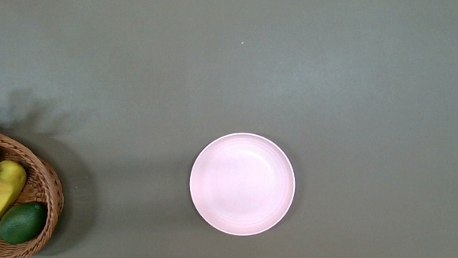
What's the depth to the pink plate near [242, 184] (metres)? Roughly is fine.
0.58 m
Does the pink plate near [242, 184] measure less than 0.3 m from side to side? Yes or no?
yes
